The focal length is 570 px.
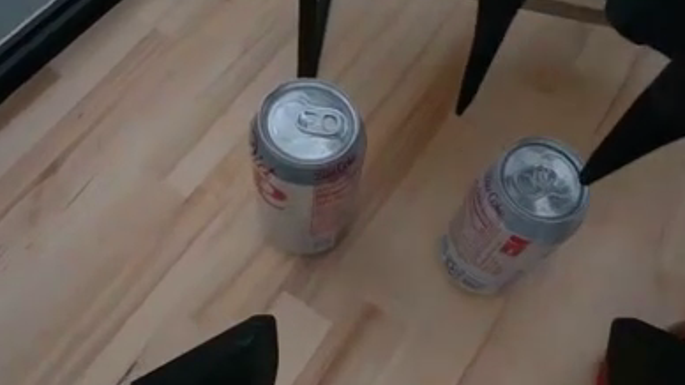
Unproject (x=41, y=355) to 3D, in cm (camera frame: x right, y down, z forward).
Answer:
(-18.9, 10.4, 36.9)

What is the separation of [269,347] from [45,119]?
41.0 cm

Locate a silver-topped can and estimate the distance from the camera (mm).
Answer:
(516,214), 301 mm

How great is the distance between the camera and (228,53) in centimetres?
48.5

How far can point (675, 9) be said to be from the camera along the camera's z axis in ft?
0.56

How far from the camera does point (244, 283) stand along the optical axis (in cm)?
39.8

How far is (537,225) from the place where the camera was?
0.30m

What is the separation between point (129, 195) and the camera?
42.3cm

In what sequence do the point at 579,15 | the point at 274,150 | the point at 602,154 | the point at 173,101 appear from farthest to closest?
1. the point at 173,101
2. the point at 579,15
3. the point at 274,150
4. the point at 602,154

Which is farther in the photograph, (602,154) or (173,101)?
(173,101)

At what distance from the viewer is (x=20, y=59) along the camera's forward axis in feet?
1.48

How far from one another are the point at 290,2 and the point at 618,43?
0.30 m

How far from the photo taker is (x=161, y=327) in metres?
0.38

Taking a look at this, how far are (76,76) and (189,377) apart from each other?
0.44 metres

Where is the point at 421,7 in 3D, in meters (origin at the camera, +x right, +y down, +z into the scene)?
(0.071, -0.163, 0.522)

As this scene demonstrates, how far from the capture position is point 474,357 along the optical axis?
383mm

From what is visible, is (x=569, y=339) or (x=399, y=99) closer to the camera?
(x=569, y=339)

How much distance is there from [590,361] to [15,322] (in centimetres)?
38.9
